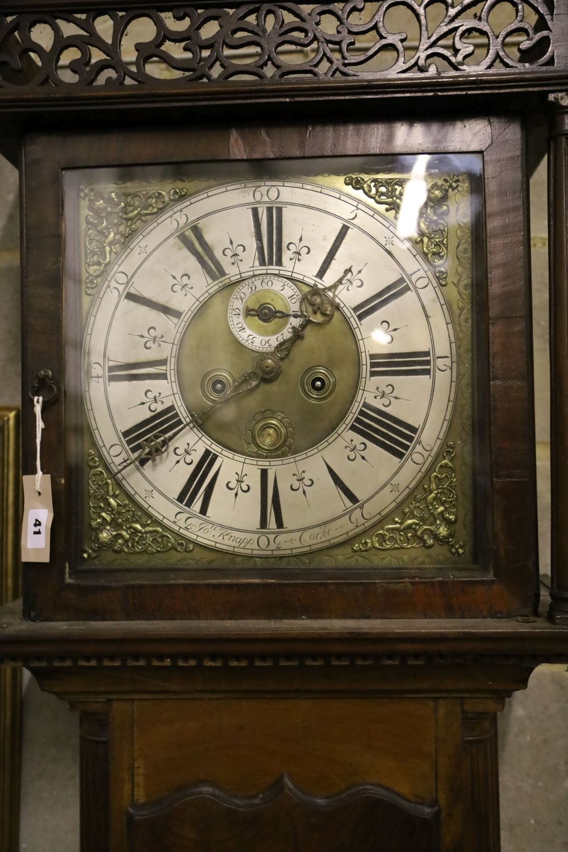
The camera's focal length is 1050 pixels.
Q: Please estimate how far the white paper auction tag at pixel (x=37, y=520) lies from the white string tie at pixel (x=38, y=439).
A. 45.2 cm
B. 5.9 cm
C. 11.6 cm
D. 22.9 cm
A: B. 5.9 cm
Q: From this vantage point, how far off is the brass clock dial at pixel (x=269, y=368)?
A. 44.2 cm
B. 77.6 cm
A: B. 77.6 cm
Q: what depth is the white string tie at pixel (x=38, y=439) at
A. 47.9 cm
B. 123.6 cm
C. 198.6 cm
D. 77.0 cm
A: D. 77.0 cm
Q: the depth at the white paper auction tag at pixel (x=37, y=520)?
A. 76.5 cm
B. 163.6 cm
C. 16.7 cm
D. 35.8 cm
A: A. 76.5 cm
Q: Between the brass clock dial at pixel (x=269, y=368) and point (x=163, y=109), how far is it?
A. 20.3 cm
B. 11.2 cm
A: A. 20.3 cm
Q: What distance separates point (x=314, y=475) from the camera?
A. 23.9 cm
B. 13.3 cm
C. 43.0 cm
D. 77.4 cm
A: D. 77.4 cm
